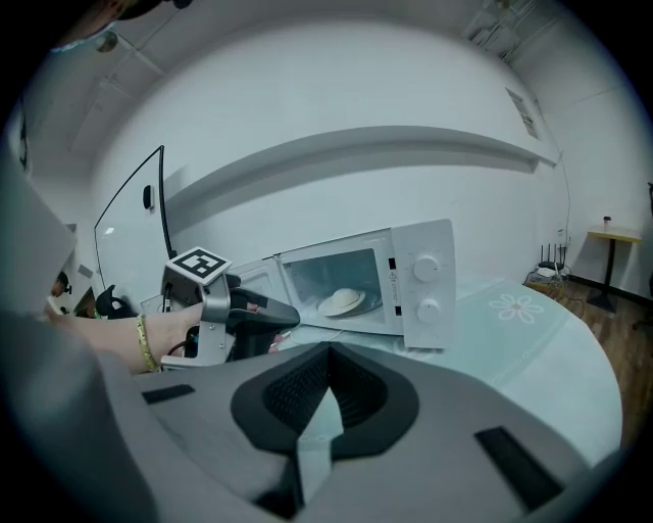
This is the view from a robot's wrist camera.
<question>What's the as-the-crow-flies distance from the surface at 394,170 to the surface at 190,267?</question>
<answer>37.7 inches.</answer>
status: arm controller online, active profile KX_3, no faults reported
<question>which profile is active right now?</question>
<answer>KX_3</answer>
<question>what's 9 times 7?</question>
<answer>63</answer>
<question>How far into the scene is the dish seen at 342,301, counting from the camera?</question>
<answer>17.6 inches.</answer>
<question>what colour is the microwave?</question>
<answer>white</answer>
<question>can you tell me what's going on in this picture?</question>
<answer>a fisheye view of a white room where someone's arm, with a gripper device, is next to a white microwave on a pale table.</answer>
